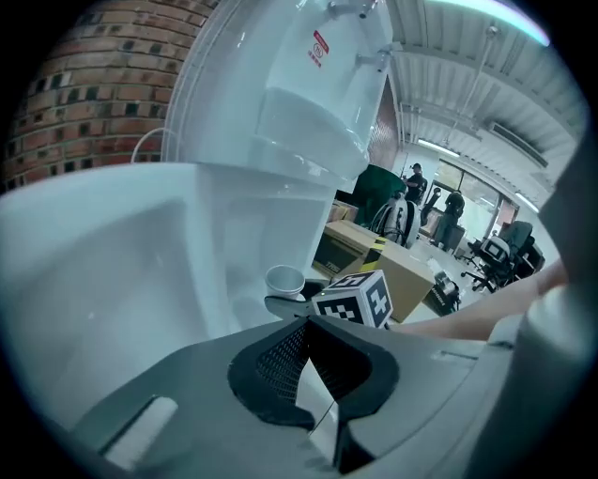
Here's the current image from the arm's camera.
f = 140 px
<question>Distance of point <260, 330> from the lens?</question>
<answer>It's 7.8 cm away.</answer>
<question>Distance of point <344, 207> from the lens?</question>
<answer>It's 79.9 cm away.</answer>
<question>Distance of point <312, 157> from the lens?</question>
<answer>It's 10.7 cm away.</answer>
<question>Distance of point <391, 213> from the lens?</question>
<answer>It's 85.1 cm away.</answer>
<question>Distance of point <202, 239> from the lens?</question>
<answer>It's 7.8 cm away.</answer>
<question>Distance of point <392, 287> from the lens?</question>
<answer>It's 46.0 cm away.</answer>
